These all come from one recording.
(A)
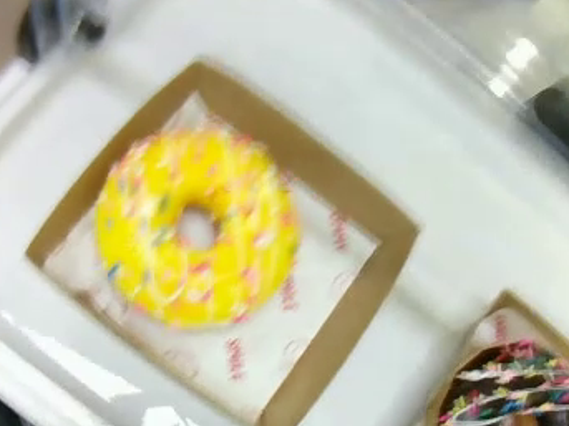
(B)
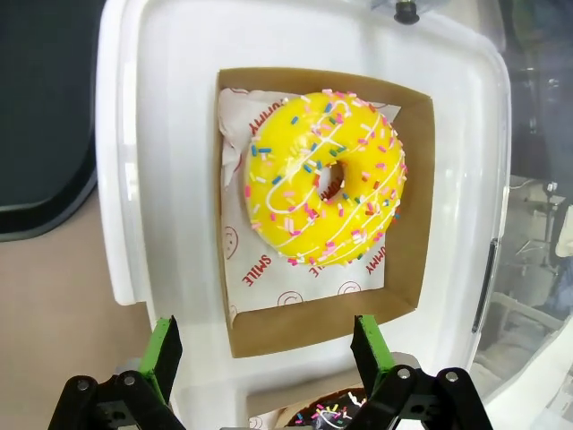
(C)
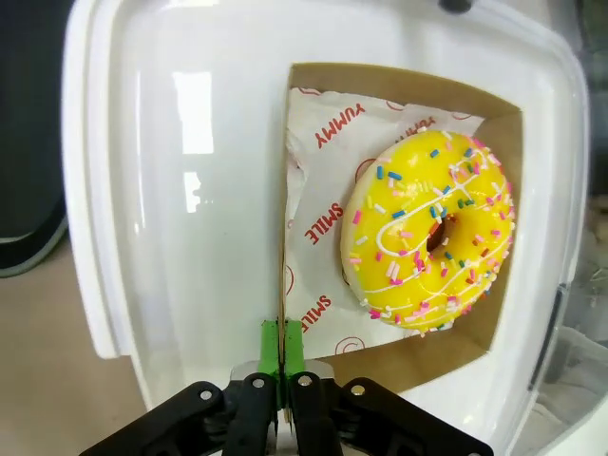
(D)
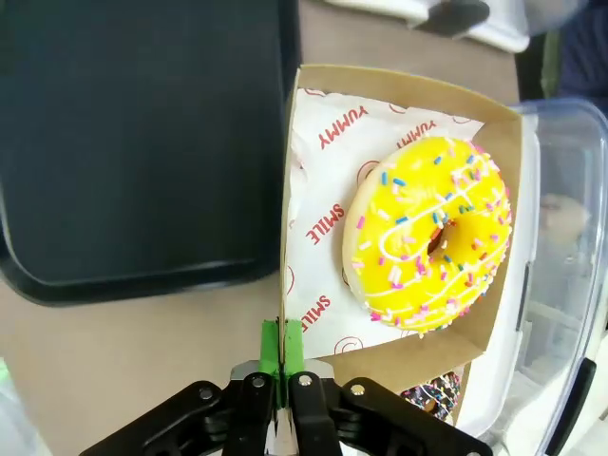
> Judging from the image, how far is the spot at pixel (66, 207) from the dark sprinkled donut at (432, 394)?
0.382 m.
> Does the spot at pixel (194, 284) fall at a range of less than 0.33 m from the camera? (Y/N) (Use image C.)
Y.
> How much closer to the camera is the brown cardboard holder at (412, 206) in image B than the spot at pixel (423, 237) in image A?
0.129 m.
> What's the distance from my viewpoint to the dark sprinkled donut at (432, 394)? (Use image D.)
0.320 m.
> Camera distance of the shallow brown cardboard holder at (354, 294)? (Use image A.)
0.294 m.
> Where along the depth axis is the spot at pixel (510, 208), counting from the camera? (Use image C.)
0.133 m.
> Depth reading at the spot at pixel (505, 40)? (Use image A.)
0.129 m.
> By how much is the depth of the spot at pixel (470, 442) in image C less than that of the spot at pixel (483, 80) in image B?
0.162 m.
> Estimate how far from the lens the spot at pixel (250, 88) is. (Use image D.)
0.245 m.
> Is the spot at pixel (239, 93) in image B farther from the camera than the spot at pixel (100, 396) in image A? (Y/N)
N.
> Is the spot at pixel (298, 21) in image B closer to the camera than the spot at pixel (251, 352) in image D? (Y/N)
Y.
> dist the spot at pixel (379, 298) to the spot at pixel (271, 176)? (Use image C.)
0.068 m.
